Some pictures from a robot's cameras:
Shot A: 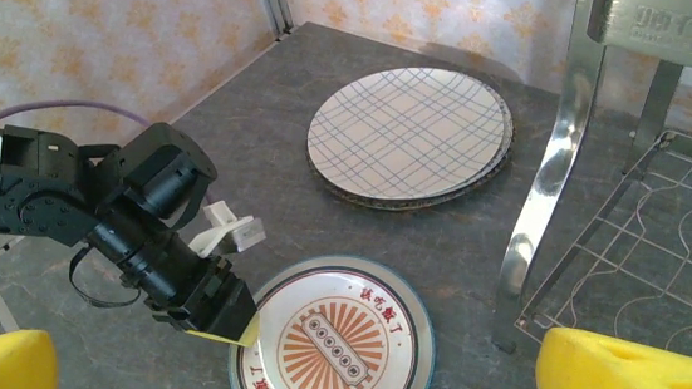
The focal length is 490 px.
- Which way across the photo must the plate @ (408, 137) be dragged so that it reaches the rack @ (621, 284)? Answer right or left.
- right
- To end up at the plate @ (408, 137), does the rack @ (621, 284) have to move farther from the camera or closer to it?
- farther
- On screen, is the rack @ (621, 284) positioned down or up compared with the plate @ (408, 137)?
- down
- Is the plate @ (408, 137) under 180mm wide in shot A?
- no
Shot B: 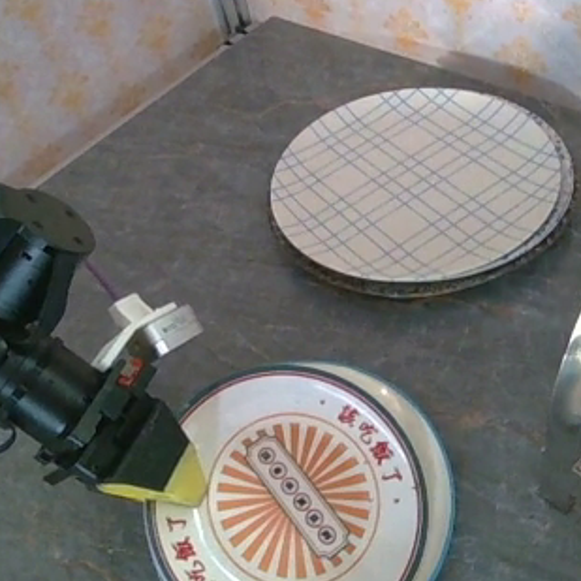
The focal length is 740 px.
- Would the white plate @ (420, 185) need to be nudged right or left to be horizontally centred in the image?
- left
